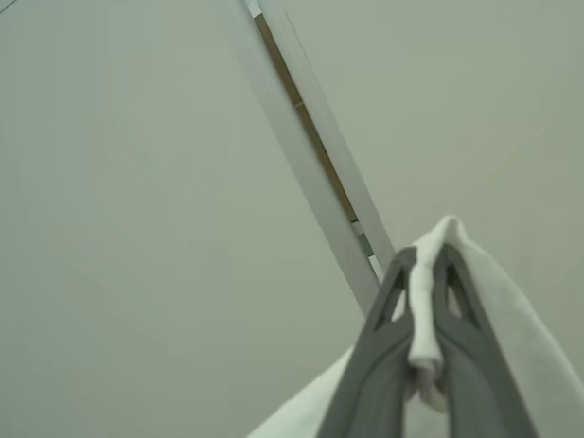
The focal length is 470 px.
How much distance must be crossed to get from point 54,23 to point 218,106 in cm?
25.7

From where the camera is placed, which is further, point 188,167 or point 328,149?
point 188,167

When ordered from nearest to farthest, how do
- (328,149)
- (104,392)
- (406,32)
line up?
(406,32)
(328,149)
(104,392)

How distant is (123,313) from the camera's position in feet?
2.737

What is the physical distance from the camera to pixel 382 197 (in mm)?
601

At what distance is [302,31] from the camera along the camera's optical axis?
58.7cm

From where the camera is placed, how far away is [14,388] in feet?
3.293

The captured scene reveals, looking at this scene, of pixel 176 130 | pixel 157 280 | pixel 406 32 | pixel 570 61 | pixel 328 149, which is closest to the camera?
pixel 570 61

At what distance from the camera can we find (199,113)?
2.195 ft

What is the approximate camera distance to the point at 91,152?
76.4 cm

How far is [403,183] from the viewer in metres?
0.584

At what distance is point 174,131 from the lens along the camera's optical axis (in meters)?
0.693

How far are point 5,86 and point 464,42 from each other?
668 mm

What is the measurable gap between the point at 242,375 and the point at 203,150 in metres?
0.352

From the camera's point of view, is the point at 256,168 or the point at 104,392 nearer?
the point at 256,168

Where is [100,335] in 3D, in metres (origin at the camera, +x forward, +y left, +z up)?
(0.870, 0.310, -0.195)

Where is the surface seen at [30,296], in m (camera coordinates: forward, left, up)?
(0.911, 0.433, -0.133)

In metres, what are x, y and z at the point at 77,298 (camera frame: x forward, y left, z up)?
(0.867, 0.343, -0.132)

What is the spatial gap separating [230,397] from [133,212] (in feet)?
1.074

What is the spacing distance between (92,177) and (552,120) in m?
0.654

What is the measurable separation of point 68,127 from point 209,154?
0.230m

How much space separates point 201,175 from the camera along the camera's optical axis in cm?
69.5
